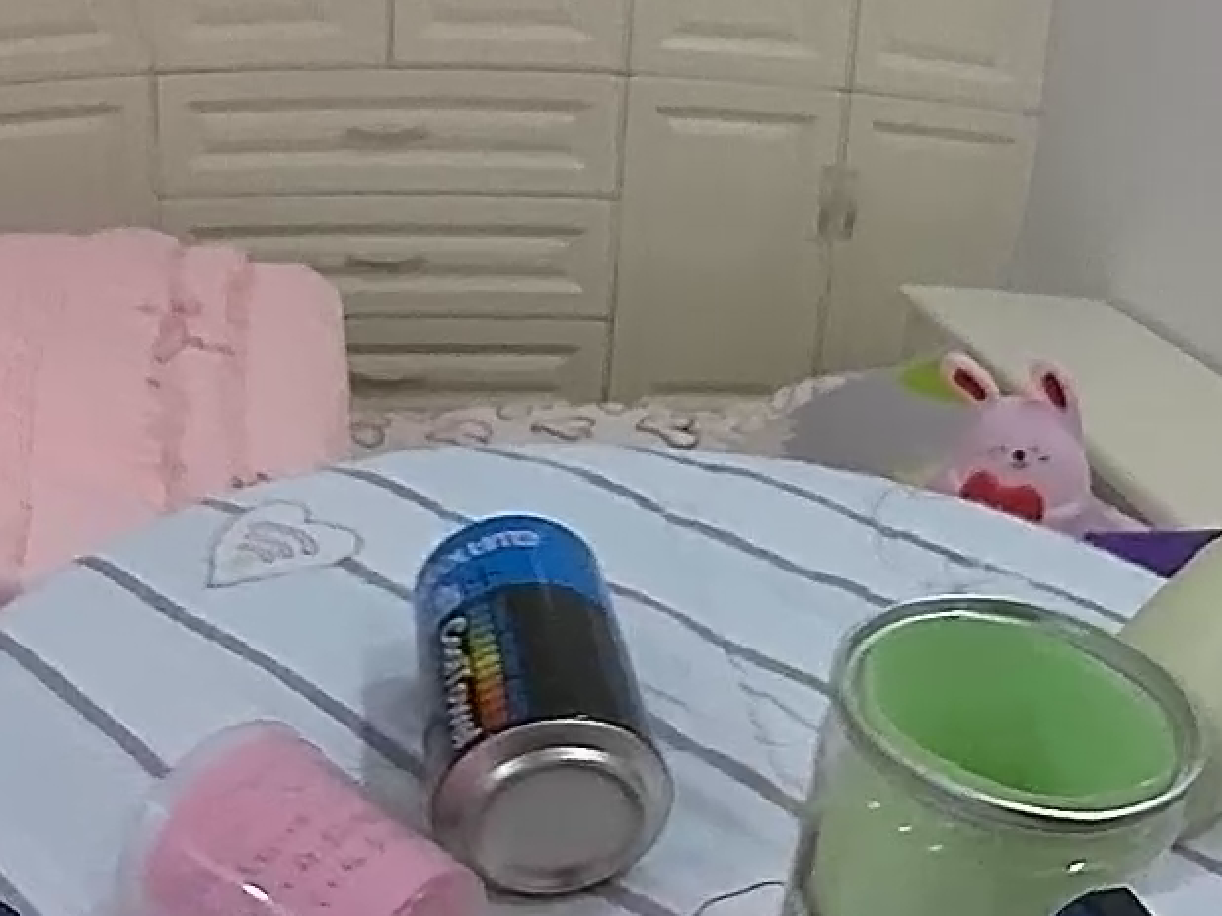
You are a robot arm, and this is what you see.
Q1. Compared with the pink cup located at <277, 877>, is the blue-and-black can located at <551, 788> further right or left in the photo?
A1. right

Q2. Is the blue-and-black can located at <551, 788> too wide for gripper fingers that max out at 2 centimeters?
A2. yes

